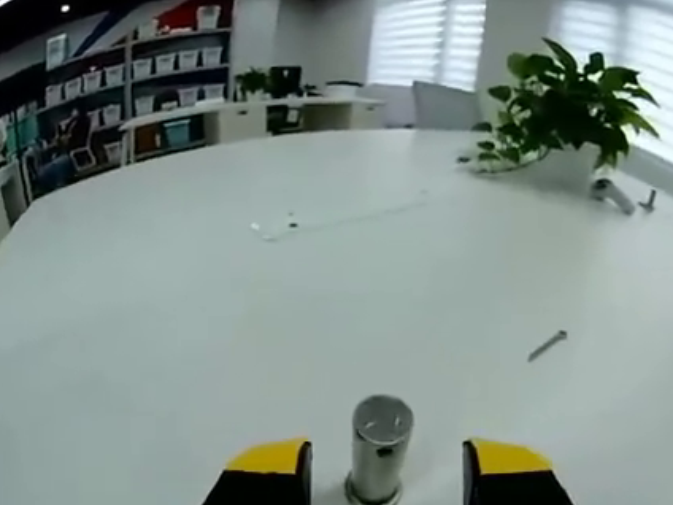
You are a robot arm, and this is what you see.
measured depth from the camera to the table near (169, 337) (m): 0.21
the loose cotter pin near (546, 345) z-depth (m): 0.20
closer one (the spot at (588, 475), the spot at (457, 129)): spot at (588, 475)
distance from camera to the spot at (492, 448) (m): 0.08
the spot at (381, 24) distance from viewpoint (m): 3.38
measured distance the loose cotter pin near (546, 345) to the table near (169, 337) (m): 0.27
